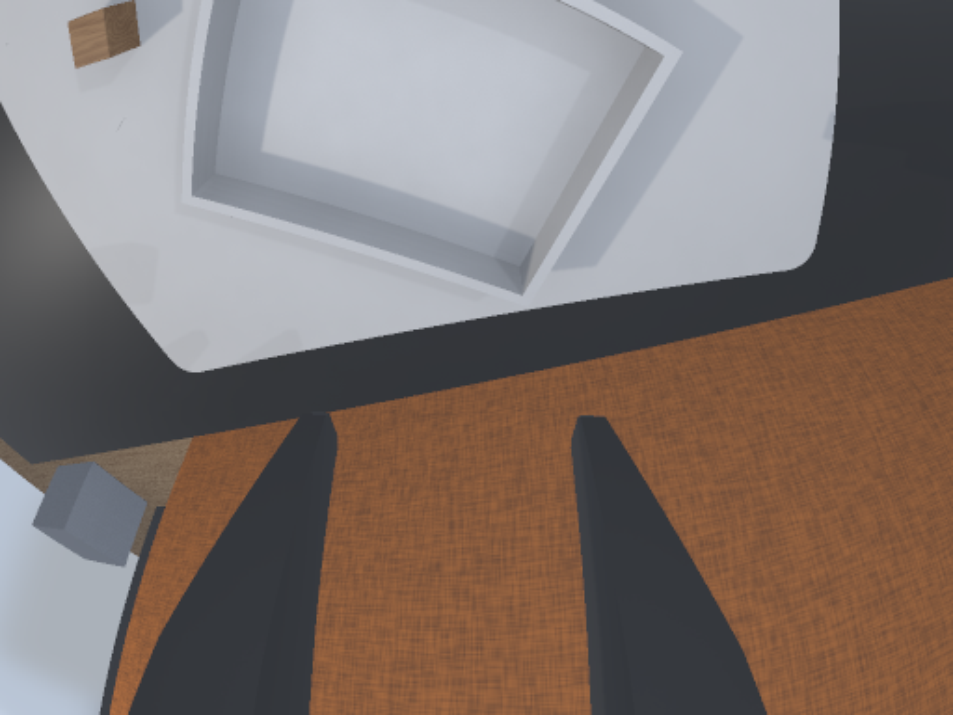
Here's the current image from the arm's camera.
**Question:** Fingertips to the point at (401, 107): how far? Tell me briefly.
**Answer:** Looks like 0.151m.

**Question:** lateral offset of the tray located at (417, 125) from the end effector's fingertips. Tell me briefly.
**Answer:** For the tray located at (417, 125): 0.020m left.

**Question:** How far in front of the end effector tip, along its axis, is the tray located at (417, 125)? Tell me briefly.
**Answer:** Estimated 0.143m.

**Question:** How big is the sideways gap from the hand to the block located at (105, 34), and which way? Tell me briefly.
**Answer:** Estimate: 0.160m left.

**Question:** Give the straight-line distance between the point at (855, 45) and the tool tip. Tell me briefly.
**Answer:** roughly 0.263m

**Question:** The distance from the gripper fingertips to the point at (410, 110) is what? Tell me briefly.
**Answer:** About 0.149m.

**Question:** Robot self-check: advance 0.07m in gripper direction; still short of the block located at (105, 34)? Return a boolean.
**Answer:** True

